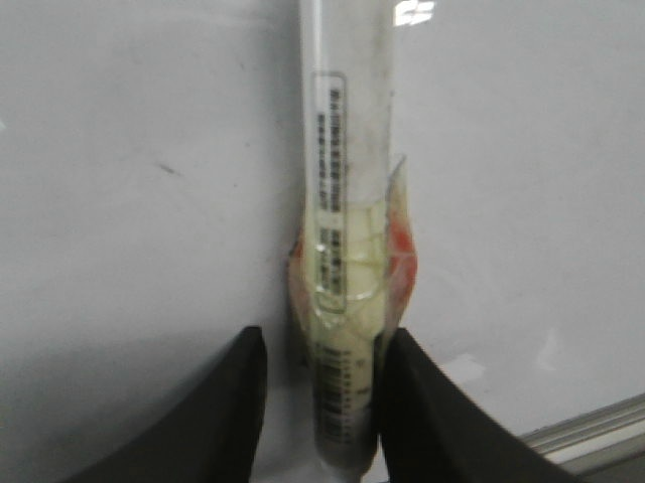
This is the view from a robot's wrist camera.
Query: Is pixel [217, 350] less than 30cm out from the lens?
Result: yes
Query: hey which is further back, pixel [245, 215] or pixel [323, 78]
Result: pixel [245, 215]
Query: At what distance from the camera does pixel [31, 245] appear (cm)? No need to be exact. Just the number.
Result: 10
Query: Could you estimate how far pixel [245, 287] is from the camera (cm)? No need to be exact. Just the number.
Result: 11
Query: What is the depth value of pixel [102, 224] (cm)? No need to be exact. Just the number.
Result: 10
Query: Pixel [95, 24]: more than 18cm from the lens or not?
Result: no
